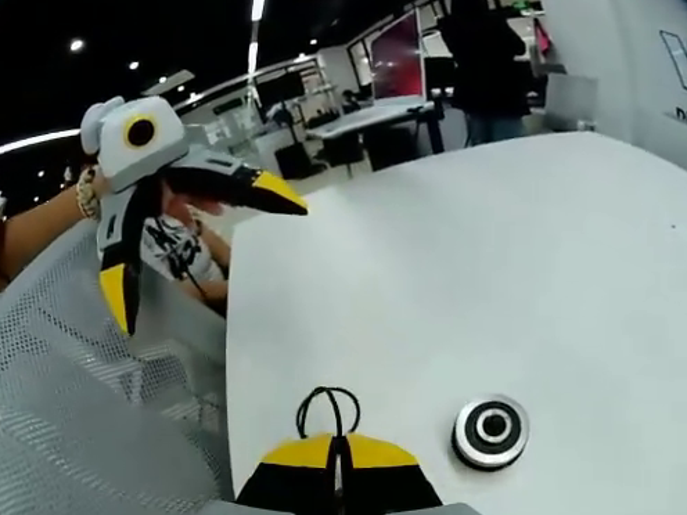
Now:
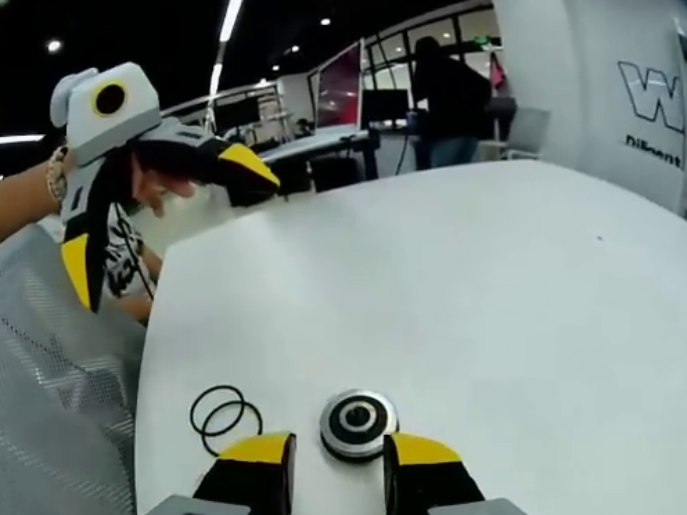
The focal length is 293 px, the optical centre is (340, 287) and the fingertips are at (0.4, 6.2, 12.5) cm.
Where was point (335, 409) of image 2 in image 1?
[470, 417]
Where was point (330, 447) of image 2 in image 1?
[462, 455]
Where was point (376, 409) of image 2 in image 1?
[510, 416]
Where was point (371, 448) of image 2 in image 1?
[507, 458]
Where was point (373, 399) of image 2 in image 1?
[505, 405]
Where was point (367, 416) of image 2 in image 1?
[504, 424]
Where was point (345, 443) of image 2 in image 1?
[480, 452]
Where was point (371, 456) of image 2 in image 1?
[503, 465]
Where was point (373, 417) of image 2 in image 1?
[509, 425]
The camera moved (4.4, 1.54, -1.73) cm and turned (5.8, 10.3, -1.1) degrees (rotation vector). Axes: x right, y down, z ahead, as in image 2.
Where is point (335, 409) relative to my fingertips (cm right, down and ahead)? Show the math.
In image 1: (470, 417)
Lens distortion: too large to triangulate
Estimated depth ≈ 14.9 cm
Right of the camera ≈ -0.2 cm
Down from the camera ≈ 6.6 cm
Offset = (right, down, depth) − fingertips = (-0.2, 6.6, 14.9) − (0.4, 6.2, 12.5) = (-0.6, 0.4, 2.4) cm
Is that point where the fingertips would close? no
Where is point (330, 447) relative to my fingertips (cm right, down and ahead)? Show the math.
In image 1: (462, 455)
Lens distortion: too large to triangulate
Estimated depth ≈ 13.7 cm
Right of the camera ≈ -0.5 cm
Down from the camera ≈ 8.4 cm
Offset = (right, down, depth) − fingertips = (-0.5, 8.4, 13.7) − (0.4, 6.2, 12.5) = (-0.9, 2.2, 1.2) cm
Is that point where the fingertips would close? no
